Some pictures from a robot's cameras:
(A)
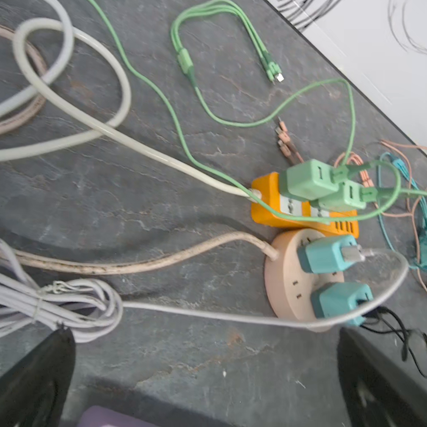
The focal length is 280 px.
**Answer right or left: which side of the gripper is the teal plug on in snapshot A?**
right

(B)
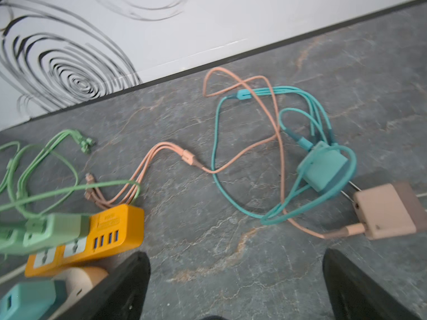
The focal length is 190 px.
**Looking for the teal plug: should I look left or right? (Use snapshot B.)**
right

